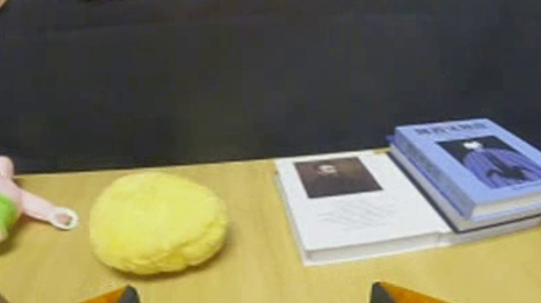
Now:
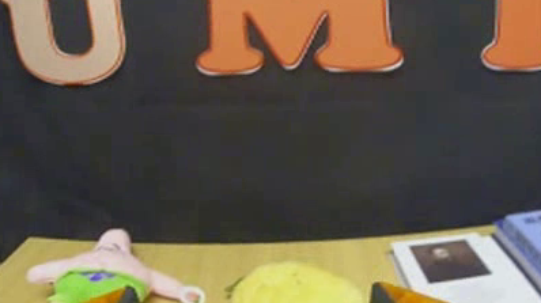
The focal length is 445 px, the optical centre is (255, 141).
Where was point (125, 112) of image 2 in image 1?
[12, 43]
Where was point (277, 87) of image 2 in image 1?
[156, 8]
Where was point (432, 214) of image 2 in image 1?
[318, 128]
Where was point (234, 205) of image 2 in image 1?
[120, 133]
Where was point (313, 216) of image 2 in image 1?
[199, 141]
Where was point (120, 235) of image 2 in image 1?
[2, 162]
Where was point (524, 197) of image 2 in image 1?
[417, 110]
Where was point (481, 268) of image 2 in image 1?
[372, 184]
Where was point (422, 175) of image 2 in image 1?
[307, 95]
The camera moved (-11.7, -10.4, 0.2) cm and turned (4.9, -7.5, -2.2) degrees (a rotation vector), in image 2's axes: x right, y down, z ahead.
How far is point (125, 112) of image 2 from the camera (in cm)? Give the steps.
In image 1: (12, 43)
Lens distortion: too large to triangulate
Depth by eye ≈ 87.9 cm
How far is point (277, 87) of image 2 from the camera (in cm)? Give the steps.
In image 1: (156, 8)
Lens distortion: too large to triangulate
Depth by eye ≈ 83.0 cm
